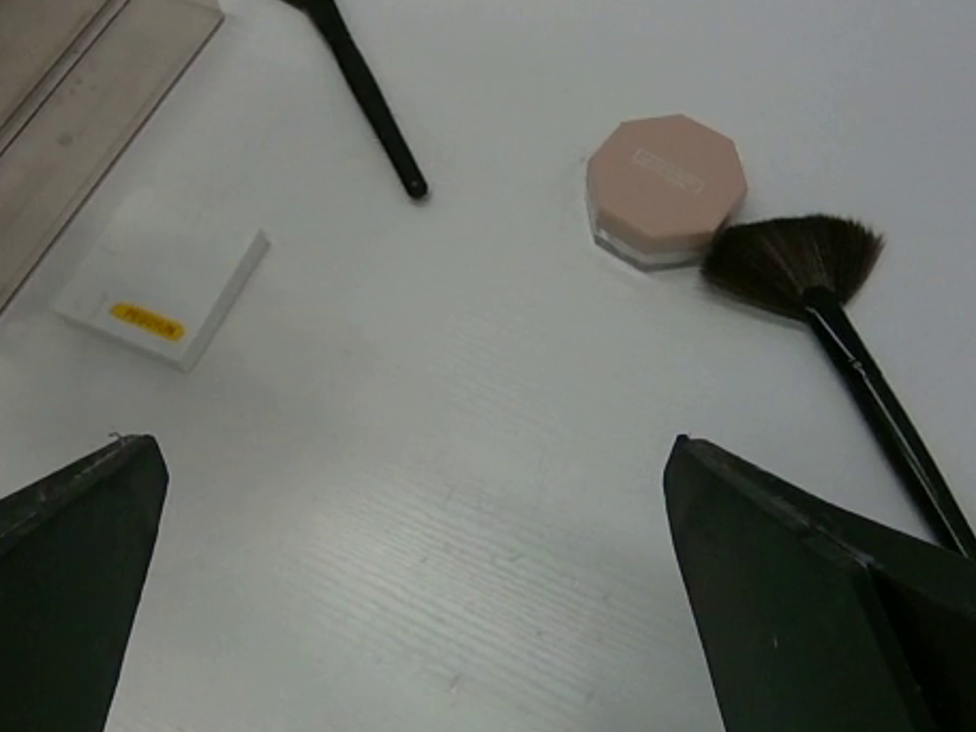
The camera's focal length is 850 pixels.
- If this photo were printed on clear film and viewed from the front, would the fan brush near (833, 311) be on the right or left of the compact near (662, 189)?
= right
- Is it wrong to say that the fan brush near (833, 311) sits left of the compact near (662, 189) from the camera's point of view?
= yes
